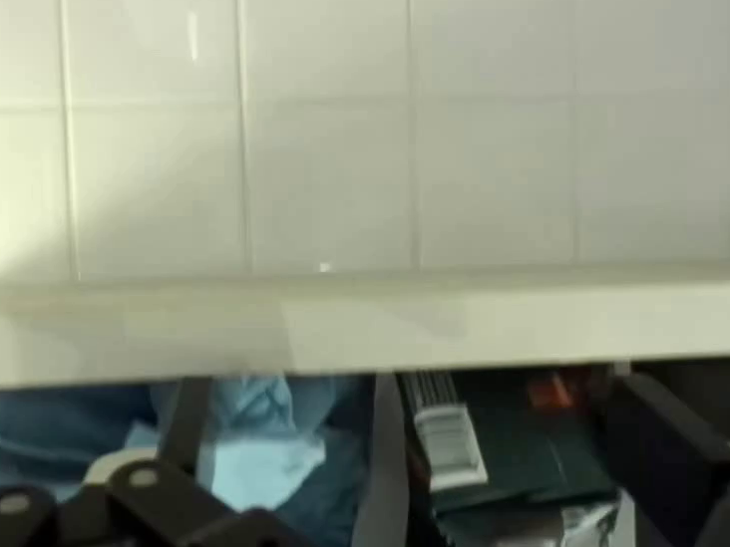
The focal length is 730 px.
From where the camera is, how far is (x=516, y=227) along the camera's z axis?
1.632 feet

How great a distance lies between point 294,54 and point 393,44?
0.064 meters

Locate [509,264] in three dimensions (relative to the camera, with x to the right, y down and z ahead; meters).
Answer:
(0.093, -0.005, 0.496)

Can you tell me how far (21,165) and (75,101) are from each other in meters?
0.051

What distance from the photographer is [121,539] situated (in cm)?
10.6

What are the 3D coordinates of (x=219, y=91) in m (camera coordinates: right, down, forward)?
(-0.090, -0.113, 0.451)

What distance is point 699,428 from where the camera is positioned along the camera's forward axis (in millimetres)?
138

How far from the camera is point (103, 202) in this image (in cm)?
43.6

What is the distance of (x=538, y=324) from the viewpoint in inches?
7.42

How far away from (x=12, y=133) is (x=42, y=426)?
0.285 meters

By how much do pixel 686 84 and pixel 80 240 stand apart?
1.341 ft

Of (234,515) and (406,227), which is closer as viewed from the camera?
(234,515)

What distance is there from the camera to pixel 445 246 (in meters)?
0.487

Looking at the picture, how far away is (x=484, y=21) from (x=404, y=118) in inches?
3.17

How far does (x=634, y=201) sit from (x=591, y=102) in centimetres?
7.2

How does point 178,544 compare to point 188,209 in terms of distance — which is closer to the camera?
point 178,544

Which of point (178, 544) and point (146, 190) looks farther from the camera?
point (146, 190)

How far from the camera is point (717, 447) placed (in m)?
0.134

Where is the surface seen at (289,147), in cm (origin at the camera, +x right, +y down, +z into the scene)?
(-4.8, -7.9, 46.3)

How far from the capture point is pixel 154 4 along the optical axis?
1.445ft

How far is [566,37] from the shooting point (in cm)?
50.3

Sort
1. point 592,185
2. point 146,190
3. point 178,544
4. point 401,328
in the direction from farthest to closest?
point 592,185 → point 146,190 → point 401,328 → point 178,544

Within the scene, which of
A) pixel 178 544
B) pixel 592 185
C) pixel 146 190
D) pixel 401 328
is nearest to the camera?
pixel 178 544
